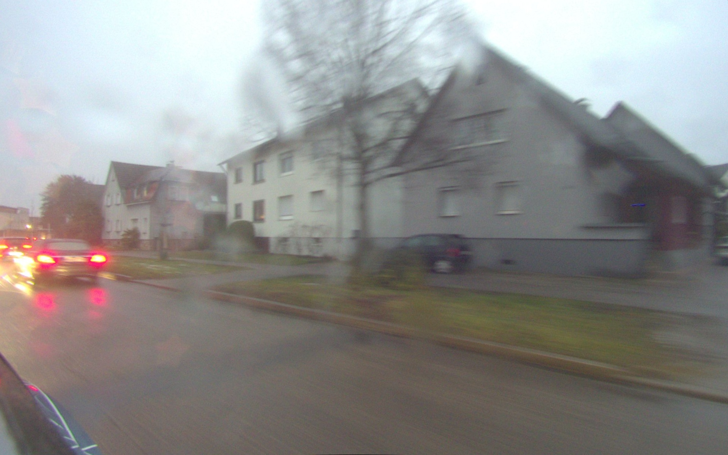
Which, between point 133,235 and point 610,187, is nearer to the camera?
point 610,187

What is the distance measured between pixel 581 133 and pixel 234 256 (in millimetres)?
19163

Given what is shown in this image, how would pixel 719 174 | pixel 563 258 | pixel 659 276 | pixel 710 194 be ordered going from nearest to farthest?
pixel 659 276, pixel 563 258, pixel 710 194, pixel 719 174

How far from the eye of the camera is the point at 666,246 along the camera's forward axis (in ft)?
45.3

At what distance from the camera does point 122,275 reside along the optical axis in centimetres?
1396

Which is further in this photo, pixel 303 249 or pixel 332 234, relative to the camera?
pixel 303 249

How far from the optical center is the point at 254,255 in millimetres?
24008

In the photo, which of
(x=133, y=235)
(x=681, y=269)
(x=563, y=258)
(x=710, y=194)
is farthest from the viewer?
(x=133, y=235)

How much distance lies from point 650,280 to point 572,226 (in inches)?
102

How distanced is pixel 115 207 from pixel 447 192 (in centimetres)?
4014

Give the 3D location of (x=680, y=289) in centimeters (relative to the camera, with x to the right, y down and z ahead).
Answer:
(798, 153, 937)

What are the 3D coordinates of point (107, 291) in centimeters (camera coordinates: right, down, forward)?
(-725, 182, 1094)

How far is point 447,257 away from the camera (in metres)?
13.2

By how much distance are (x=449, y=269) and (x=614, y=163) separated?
8.28 meters

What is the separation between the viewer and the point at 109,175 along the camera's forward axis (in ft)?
141

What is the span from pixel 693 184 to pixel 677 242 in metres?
2.93

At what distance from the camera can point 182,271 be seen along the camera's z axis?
1438 cm

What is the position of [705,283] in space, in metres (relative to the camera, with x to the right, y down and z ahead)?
(9.38, 1.50, 10.22)

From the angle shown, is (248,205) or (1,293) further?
(248,205)

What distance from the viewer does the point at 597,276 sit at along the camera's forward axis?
12.1m

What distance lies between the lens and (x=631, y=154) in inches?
573

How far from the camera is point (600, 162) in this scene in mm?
13894

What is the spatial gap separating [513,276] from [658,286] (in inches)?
140
